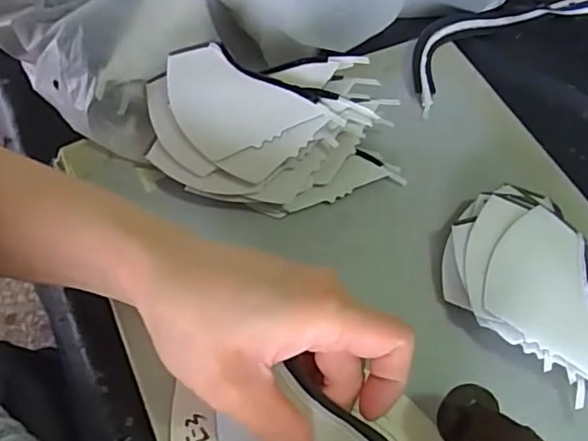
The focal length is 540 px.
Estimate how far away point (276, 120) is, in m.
0.295
